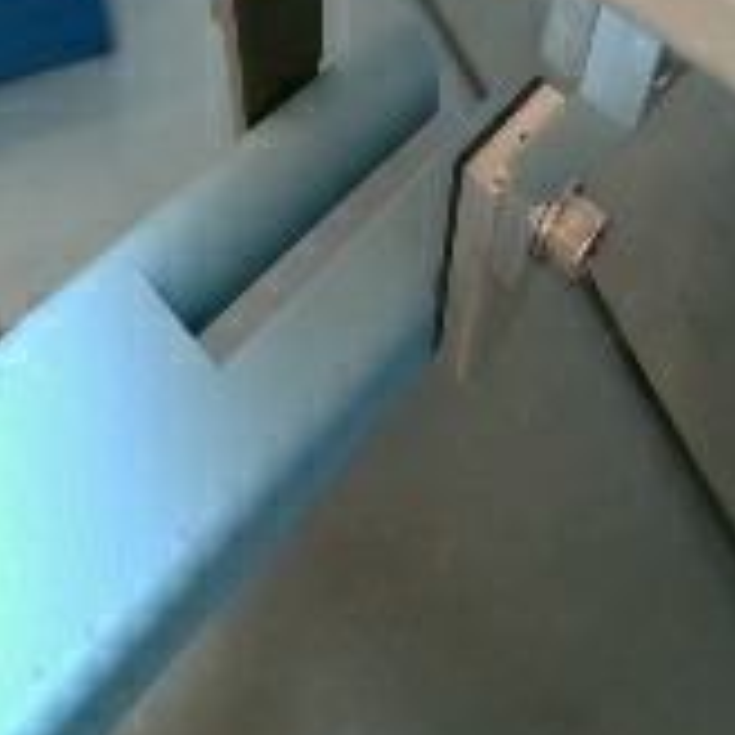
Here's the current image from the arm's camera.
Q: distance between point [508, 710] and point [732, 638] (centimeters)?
Estimated: 7.3 centimetres.
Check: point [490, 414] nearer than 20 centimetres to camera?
no
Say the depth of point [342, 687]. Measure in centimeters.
Point [342, 687] sits about 20.0 centimetres away.
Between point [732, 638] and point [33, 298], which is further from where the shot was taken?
Point [33, 298] sits farther back.
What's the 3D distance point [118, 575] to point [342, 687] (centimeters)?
About 11.4 centimetres apart.
